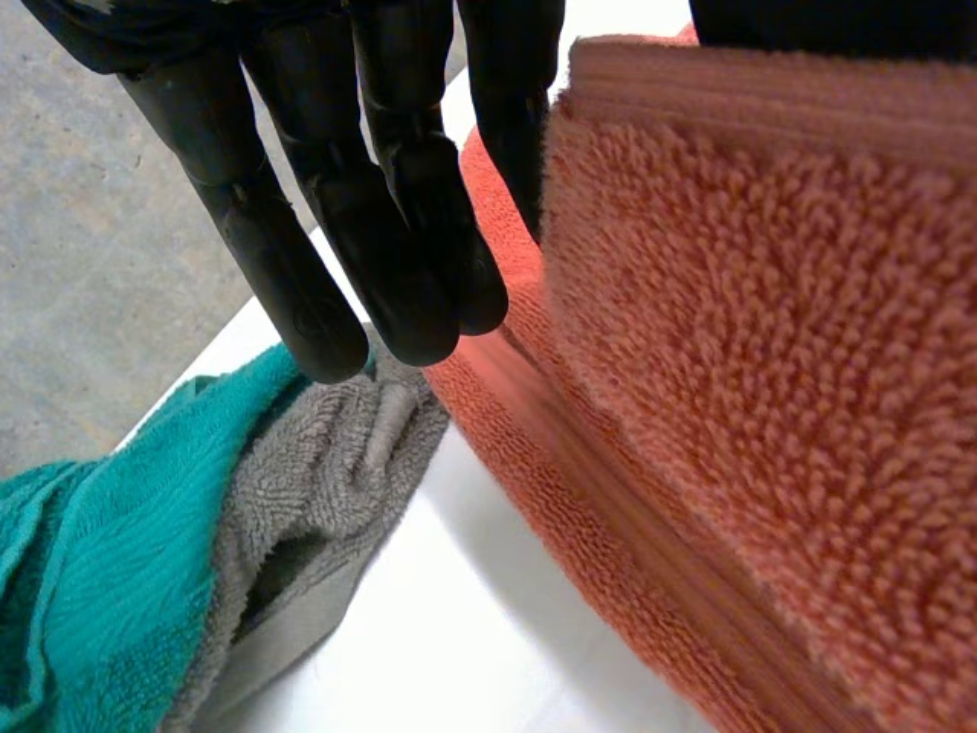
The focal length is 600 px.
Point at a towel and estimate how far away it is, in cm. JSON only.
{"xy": [154, 556], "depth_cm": 18.6}
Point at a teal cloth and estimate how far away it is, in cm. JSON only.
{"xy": [107, 573], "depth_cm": 18.3}
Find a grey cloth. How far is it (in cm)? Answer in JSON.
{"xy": [324, 484], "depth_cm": 21.7}
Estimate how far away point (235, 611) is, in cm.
20.2
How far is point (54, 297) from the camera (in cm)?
53.1
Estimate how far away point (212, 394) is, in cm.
22.6
